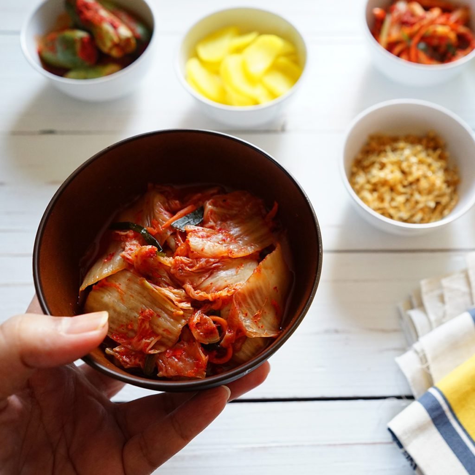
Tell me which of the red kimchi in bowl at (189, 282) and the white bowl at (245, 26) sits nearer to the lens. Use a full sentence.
Of the red kimchi in bowl at (189, 282) and the white bowl at (245, 26), the shallower in depth is the red kimchi in bowl.
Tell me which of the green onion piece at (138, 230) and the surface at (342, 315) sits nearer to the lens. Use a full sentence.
Of the green onion piece at (138, 230) and the surface at (342, 315), the shallower in depth is the green onion piece at (138, 230).
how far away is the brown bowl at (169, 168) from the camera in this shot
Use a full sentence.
Relative to the camera, the brown bowl at (169, 168) sits at a depth of 39.4 centimetres.
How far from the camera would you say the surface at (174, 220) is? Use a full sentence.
The range from the camera to the surface at (174, 220) is 37.5 centimetres.
